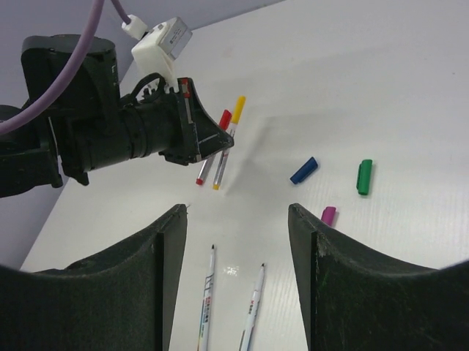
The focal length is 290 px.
- gripper-closest of the blue cap seen at (310, 166) and the yellow cap seen at (233, 118): the blue cap
